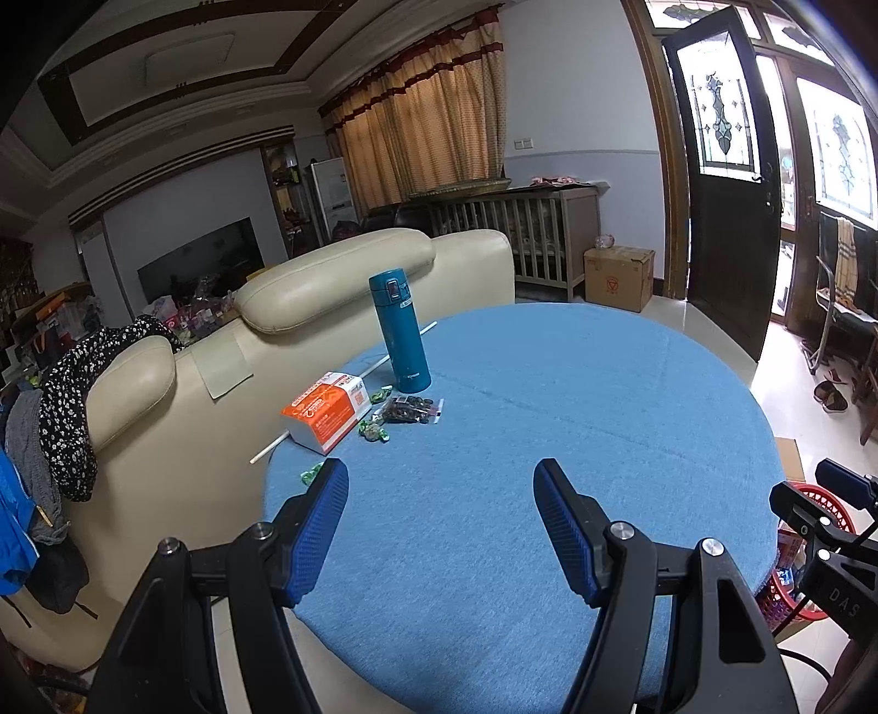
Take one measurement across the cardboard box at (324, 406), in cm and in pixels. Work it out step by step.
Real size ≈ 9.8 cm
Edge pixels: (307, 389), (349, 431)
Size in pixels = √((349 - 307)² + (431 - 389)²) = 59 px
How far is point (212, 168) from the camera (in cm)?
288.2
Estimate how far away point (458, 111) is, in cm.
241.2
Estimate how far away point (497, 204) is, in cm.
211.1
